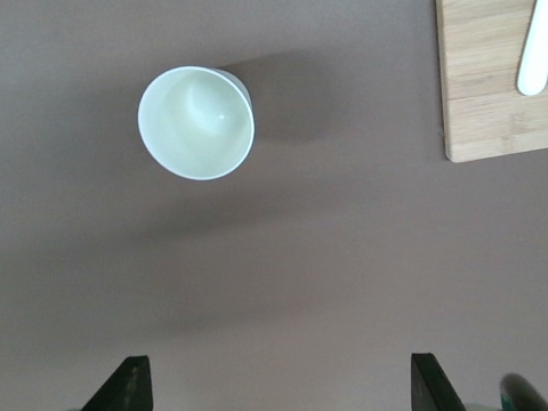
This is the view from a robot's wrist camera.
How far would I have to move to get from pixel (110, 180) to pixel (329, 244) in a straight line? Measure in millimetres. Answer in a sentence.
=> I get 205 mm.
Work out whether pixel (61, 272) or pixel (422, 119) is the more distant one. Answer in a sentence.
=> I'd go with pixel (61, 272).
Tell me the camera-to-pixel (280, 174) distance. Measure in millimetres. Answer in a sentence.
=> The depth is 390 mm.
